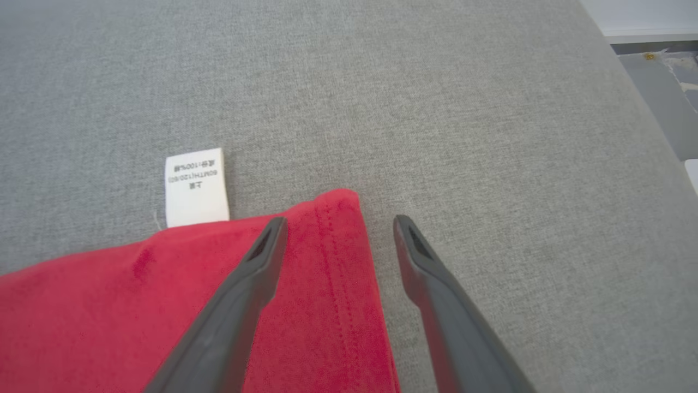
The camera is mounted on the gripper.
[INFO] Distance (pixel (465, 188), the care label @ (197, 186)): 11.8 cm
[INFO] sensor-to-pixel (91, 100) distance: 12.6 cm
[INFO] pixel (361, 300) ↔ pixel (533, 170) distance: 10.0 cm
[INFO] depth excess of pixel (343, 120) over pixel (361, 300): 2.4 cm
